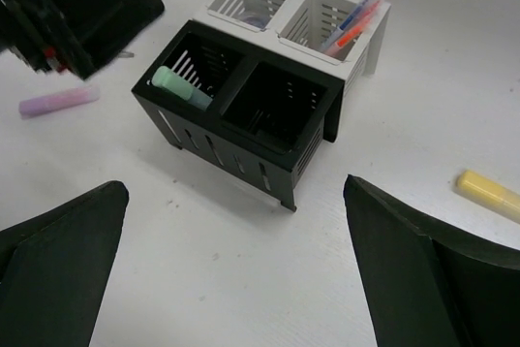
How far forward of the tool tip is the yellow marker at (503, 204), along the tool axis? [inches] roughly 4.8in
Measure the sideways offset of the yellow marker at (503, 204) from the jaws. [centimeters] right: 27.6cm
